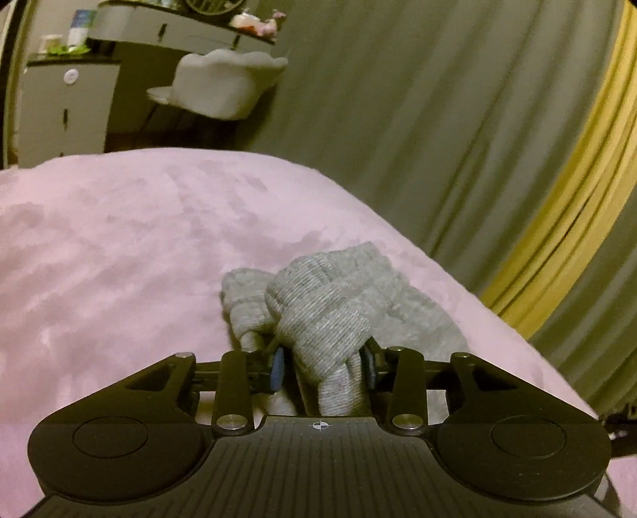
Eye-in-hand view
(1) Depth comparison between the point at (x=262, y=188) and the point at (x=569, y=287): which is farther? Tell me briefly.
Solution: The point at (x=569, y=287) is more distant.
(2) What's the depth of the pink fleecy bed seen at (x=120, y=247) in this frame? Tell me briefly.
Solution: Estimated at 19.2 centimetres.
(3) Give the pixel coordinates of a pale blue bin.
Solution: This image doesn't seem to have a pale blue bin in it.
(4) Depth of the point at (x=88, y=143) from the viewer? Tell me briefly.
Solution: Looks like 84.7 centimetres.
